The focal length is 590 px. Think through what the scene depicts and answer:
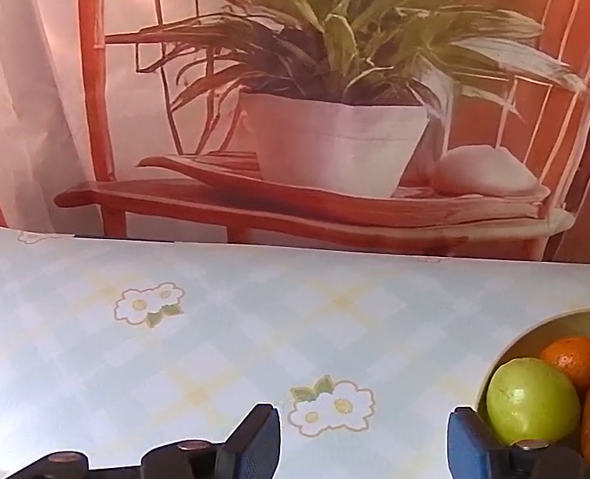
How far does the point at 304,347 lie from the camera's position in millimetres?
331

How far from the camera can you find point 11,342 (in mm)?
340

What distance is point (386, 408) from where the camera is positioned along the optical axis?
0.298m

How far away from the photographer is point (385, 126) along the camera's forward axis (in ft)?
1.416

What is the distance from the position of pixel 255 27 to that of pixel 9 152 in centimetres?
25.3

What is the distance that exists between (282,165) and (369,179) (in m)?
0.071

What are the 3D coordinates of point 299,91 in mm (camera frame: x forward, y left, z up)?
(426, -2, 110)

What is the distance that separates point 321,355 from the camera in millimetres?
327

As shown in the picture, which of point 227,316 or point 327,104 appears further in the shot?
point 327,104

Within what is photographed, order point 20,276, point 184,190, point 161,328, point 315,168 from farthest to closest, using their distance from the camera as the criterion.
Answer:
point 184,190
point 315,168
point 20,276
point 161,328

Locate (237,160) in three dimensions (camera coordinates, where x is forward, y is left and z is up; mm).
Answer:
(478, 48, 65)

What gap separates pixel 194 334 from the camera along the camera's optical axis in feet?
1.120

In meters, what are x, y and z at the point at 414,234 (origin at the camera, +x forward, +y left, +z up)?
(0.490, -0.101, 0.005)

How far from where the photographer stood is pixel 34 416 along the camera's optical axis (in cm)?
29.7

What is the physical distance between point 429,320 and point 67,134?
1.111ft

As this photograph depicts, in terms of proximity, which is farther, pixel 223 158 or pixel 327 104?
pixel 223 158

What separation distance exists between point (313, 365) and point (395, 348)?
0.048 m

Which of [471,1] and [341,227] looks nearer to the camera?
[471,1]

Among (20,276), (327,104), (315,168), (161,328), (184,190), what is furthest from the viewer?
(184,190)

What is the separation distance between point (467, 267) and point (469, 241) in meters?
0.108

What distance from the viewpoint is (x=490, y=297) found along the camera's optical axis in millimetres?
360

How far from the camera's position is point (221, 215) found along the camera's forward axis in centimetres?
51.5

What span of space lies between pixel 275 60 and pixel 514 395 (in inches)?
11.16
